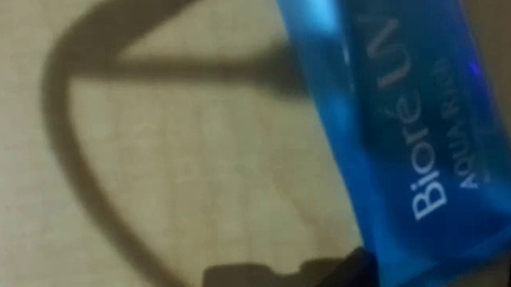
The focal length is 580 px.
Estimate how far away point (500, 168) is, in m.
0.142
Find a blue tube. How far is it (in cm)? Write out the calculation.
Location: (419, 116)
Edge pixels: (322, 124), (482, 69)
Apparent size = sqrt((482 - 322)^2 + (124 - 69)^2) = 169 px
Physical size: about 4.1 cm
Depth = focal length * physical size / apparent size = 580 * 4.1 / 169 = 14.1 cm
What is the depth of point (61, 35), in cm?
13.6
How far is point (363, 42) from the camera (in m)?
0.134
